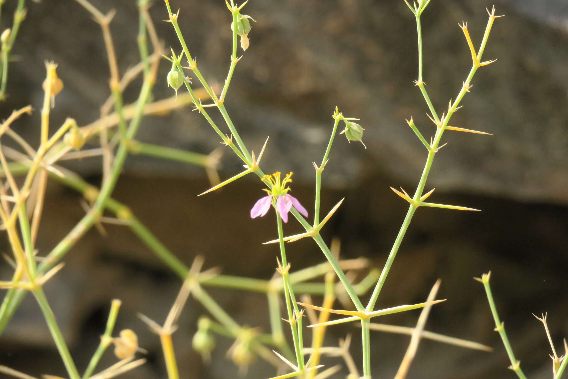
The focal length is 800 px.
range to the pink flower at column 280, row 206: 17 cm
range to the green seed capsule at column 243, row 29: 18 cm
